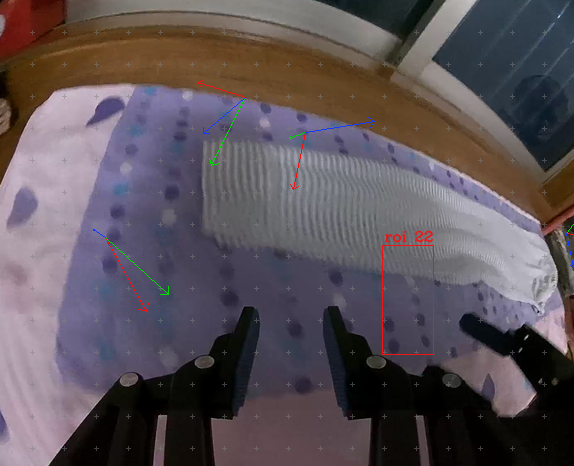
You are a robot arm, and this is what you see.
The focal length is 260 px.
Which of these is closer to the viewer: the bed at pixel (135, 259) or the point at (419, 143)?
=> bed at pixel (135, 259)
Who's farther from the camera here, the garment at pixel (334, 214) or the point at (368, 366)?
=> garment at pixel (334, 214)
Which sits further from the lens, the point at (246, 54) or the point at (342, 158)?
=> point at (342, 158)
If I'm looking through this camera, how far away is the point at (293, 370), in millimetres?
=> 158
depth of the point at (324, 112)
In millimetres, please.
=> 284
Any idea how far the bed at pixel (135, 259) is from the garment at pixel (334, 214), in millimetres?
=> 171
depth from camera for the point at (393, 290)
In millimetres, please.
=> 217
